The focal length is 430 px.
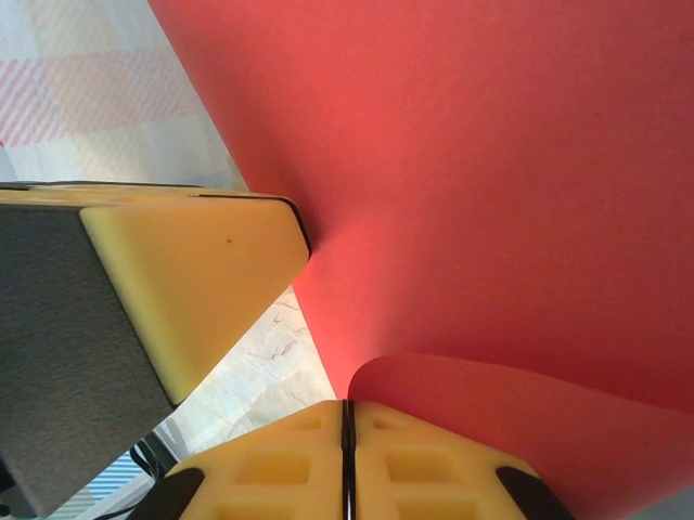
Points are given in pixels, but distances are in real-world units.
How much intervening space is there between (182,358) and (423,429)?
43 millimetres

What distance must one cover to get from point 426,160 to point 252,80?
0.158ft

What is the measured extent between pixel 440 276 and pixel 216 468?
0.047 m

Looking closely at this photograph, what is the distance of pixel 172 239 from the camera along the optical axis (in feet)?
0.224

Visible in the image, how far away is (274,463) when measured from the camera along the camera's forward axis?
7.1 centimetres

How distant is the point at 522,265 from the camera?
0.205ft

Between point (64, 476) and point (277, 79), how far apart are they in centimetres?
8.2

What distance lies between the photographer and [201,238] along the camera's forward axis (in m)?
0.072

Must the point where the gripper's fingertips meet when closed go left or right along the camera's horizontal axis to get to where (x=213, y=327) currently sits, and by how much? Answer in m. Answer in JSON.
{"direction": "left", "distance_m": 0.024}

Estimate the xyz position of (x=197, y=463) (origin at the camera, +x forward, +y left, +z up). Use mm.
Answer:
(65, 22, -31)

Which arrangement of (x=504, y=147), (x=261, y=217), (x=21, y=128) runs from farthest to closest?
(x=21, y=128), (x=261, y=217), (x=504, y=147)

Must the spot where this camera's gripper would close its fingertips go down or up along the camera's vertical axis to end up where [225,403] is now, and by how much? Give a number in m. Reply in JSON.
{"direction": "down", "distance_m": 0.033}

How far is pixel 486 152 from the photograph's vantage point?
0.059 meters

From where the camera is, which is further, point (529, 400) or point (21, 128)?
point (21, 128)

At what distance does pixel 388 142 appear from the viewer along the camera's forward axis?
0.232 ft

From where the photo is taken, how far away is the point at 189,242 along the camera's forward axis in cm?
7.1

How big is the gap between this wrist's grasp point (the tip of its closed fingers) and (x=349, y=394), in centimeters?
0.9

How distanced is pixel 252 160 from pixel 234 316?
1.75 inches

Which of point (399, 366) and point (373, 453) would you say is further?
point (399, 366)

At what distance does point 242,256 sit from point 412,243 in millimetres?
31

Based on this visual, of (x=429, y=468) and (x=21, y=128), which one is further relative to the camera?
(x=21, y=128)

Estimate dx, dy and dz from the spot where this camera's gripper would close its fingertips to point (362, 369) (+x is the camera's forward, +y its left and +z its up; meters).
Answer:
(0.006, -0.003, 0.010)

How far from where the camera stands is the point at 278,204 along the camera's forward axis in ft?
0.287

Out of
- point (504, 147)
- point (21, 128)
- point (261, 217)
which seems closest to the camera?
point (504, 147)

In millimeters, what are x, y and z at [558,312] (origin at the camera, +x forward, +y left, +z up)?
(61, -31, -7)

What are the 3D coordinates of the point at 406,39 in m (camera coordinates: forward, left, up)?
(0.062, -0.009, 0.032)

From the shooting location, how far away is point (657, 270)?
5.0 centimetres
